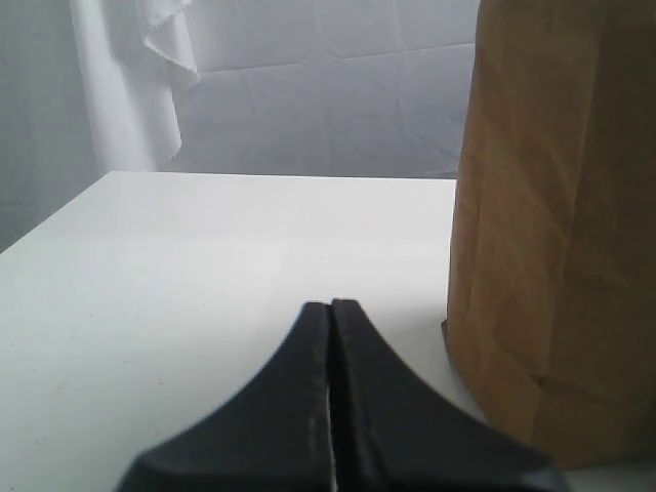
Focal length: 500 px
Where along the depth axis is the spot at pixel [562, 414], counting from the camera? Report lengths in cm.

about 27 cm

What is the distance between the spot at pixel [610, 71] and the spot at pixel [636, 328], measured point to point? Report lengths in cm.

about 12 cm

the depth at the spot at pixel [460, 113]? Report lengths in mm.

about 860 mm

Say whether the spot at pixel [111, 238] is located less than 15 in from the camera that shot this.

no

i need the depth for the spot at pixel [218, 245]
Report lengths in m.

about 0.53 m

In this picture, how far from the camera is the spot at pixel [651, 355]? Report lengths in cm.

about 25 cm

